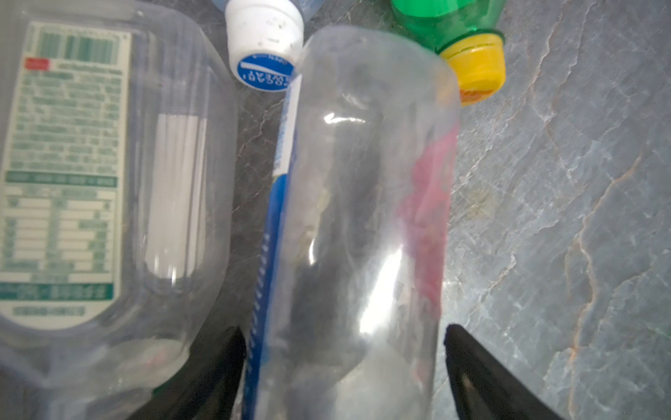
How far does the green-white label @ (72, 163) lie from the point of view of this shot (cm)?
I'd say 6.3 cm.
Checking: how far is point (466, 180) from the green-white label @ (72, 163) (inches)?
Estimated: 6.7 in.
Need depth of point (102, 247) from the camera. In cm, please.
Somewhere near 6.3 cm.
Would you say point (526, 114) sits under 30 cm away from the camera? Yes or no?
Yes.
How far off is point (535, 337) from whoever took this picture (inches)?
Its depth is about 5.7 in.
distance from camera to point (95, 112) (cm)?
6.5 cm.
